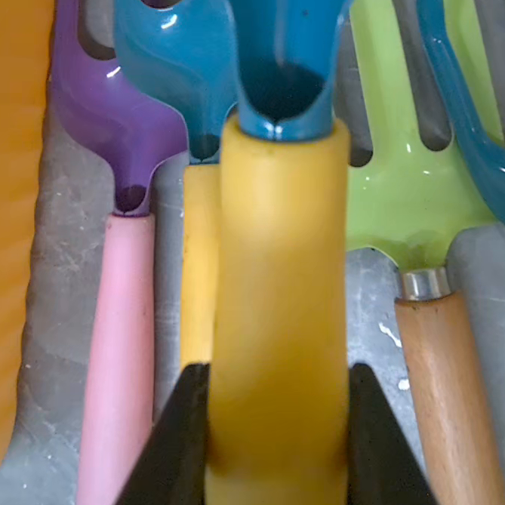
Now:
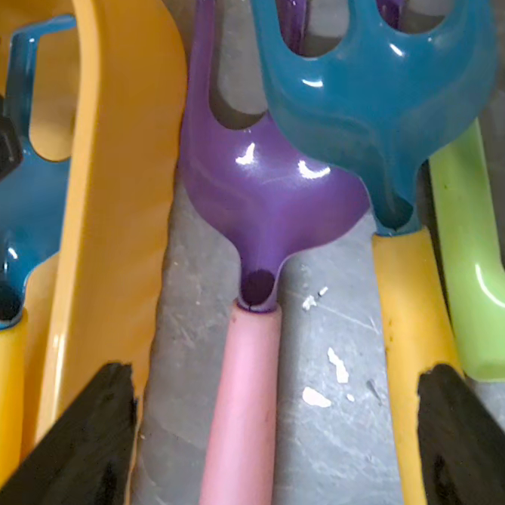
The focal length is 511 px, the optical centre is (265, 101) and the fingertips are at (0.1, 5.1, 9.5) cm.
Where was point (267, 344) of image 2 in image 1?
[142, 246]
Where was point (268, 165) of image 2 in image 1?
[136, 91]
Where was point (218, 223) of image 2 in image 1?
[93, 145]
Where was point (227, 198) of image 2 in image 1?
[101, 121]
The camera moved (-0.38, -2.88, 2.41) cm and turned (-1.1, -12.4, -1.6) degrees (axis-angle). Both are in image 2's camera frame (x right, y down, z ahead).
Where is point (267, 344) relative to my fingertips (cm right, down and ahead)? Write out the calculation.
In image 1: (142, 246)
Lens distortion: small
Without the rotation = (142, 246) rotated by (1.1, 12.4, 1.6) degrees = (252, 230)
Shift in y = 230 − 344 = -114 px
Pixels from centre = 230 − 101 = 129 px
Depth = (focal length × move down − pixels from centre × move ahead) ÷ shift = (511 × (-2.88) − 129 × 2.41) ÷ (-114) = (-1471.68 − 310.89) ÷ (-114) = -1782.57 ÷ (-114) = 15.6 cm
Right of the camera ≈ 0.1 cm
Down from the camera ≈ 6.9 cm
From the fingertips = (right, down, depth) − fingertips = (0.1, 6.9, 15.6) − (0.1, 5.1, 9.5) = (0.0, 1.8, 6.1) cm
Is that point where the fingertips would close? no
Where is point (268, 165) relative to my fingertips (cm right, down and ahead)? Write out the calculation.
In image 1: (136, 91)
Lens distortion: small
Without the rotation = (136, 91) rotated by (1.1, 12.4, 1.6) degrees = (250, 80)
Shift in y = 80 − 165 = -85 px
Pixels from centre = 80 − 101 = -21 px
Depth = (focal length × move down − pixels from centre × move ahead) ÷ shift = (511 × (-2.88) − (-21) × 2.41) ÷ (-85) = (-1471.68 − (-50.61)) ÷ (-85) = -1421.07 ÷ (-85) = 16.7 cm
Right of the camera = (x − centre x) × depth ÷ focal length = (268 − 265) × 16.7 ÷ 511 = 0.1 cm
Down from the camera = (y − centre y) × depth ÷ focal length = (165 − 101) × 16.7 ÷ 511 = 2.1 cm
From the fingertips = (right, down, depth) − fingertips = (0.1, 2.1, 16.7) − (0.1, 5.1, 9.5) = (0.0, -3.0, 7.2) cm
Is that point where the fingertips would close? no
